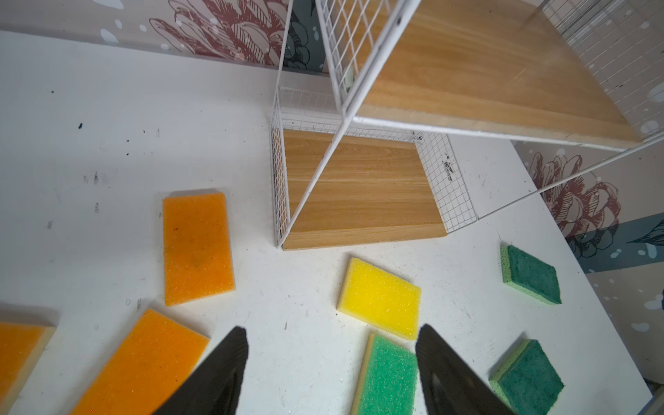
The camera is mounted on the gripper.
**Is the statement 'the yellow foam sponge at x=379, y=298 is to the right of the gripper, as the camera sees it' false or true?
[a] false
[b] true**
b

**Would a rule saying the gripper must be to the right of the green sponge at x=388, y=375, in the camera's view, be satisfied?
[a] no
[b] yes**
a

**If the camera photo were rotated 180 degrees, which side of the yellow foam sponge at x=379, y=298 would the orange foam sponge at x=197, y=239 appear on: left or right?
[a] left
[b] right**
b

